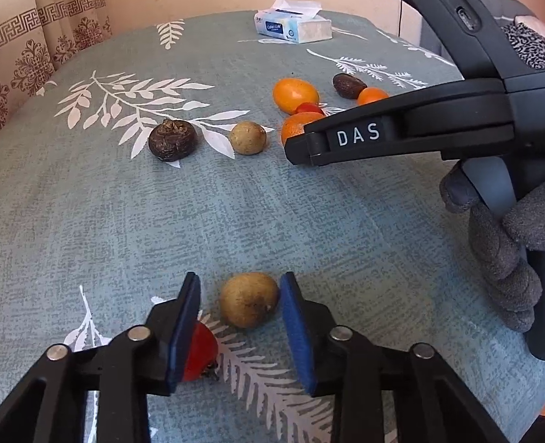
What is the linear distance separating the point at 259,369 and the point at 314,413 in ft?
0.105

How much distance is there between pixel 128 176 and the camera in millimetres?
197

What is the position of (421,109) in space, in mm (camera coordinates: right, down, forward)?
(49, -35, 76)

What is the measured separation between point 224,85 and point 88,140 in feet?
0.558

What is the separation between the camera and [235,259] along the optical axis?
153mm

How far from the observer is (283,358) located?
4.60 inches

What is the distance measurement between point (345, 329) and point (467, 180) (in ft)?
0.297

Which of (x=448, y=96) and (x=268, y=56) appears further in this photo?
(x=268, y=56)

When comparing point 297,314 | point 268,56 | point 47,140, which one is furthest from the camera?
point 268,56

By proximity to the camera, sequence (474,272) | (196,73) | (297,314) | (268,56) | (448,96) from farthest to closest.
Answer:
(268,56), (196,73), (474,272), (297,314), (448,96)

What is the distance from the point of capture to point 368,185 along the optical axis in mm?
192

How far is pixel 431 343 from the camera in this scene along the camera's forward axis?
0.385 ft

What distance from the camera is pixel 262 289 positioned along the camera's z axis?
0.405 ft

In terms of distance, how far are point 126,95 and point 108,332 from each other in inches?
11.87

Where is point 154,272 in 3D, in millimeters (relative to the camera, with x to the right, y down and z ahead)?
(-65, 29, 145)

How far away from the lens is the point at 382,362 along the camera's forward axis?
72mm

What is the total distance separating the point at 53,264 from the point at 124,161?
0.354 ft

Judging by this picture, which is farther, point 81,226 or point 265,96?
point 265,96

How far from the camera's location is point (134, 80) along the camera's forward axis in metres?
0.327

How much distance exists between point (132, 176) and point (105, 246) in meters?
0.068

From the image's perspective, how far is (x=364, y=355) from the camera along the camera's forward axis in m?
0.071

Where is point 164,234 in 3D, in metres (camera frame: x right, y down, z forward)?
(-0.065, 0.009, 0.161)

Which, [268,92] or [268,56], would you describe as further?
[268,56]
